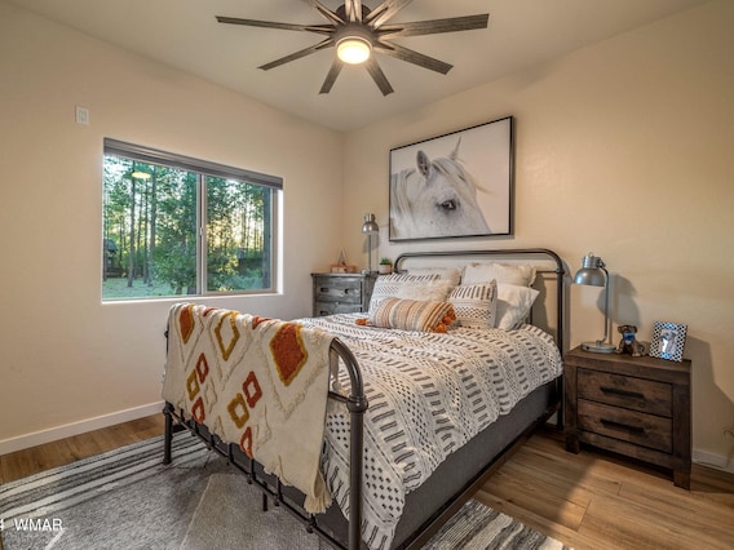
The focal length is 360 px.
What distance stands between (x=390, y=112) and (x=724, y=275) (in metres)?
2.90

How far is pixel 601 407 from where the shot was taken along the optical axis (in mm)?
2115

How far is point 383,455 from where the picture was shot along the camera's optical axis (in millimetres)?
1076

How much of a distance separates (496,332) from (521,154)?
4.88 ft

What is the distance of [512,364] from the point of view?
1946 millimetres

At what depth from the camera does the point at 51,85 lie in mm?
2353

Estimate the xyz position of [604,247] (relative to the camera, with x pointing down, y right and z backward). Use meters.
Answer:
(-0.19, 1.62, -2.46)

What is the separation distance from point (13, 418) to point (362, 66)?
10.9 ft

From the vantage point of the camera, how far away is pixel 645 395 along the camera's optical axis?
197cm

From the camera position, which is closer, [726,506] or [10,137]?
[726,506]

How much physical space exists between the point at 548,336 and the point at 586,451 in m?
0.73

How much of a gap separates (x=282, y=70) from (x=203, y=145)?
904 millimetres

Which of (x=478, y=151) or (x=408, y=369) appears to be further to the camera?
(x=478, y=151)

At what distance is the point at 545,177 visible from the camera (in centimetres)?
273

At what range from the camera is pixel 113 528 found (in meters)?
1.57

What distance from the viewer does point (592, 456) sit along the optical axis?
219cm

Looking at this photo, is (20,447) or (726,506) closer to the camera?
(726,506)

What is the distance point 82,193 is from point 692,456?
413 cm

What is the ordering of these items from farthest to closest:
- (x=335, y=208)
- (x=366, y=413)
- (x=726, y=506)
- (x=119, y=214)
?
(x=335, y=208)
(x=119, y=214)
(x=726, y=506)
(x=366, y=413)

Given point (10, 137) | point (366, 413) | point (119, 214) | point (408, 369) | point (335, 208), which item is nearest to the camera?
point (366, 413)

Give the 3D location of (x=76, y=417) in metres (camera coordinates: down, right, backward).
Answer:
(0.97, -1.96, -2.48)

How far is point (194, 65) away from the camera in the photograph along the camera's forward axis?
2.84 meters

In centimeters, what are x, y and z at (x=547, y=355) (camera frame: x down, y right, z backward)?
(51, 115, -229)
